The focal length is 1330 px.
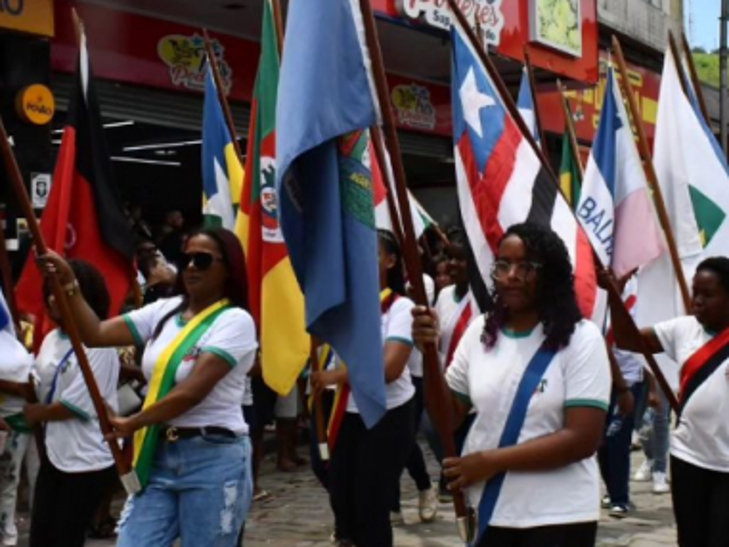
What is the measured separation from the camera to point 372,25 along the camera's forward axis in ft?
14.8

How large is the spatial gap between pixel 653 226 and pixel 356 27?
2832 millimetres

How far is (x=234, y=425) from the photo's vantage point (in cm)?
503

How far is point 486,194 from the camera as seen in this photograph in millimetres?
5363

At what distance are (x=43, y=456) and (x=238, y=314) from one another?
1.58m

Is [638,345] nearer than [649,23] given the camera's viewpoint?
Yes

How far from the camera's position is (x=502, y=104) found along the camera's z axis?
544cm

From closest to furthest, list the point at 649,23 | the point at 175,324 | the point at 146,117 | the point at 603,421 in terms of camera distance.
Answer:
1. the point at 603,421
2. the point at 175,324
3. the point at 146,117
4. the point at 649,23

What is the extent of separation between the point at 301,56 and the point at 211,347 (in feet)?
3.66

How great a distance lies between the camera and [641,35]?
2772 cm

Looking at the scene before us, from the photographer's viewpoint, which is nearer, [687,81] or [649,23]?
[687,81]

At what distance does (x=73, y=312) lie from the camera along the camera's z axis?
5190 mm

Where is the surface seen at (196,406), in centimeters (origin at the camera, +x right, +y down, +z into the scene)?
(-62, 49, 491)

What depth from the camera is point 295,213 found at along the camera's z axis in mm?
4728

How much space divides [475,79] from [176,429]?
1882 millimetres

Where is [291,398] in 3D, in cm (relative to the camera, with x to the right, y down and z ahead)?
(-65, 112, 1189)

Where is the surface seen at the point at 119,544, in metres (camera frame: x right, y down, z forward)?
(-0.91, 1.01, 4.95)

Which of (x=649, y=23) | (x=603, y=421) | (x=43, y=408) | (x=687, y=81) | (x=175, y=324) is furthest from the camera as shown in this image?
(x=649, y=23)

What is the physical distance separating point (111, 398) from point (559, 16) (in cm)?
1281

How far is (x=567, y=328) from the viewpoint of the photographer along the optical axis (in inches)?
174

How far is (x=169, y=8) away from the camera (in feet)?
43.3

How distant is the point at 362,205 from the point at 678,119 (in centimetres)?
331

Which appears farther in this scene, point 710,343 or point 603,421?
point 710,343
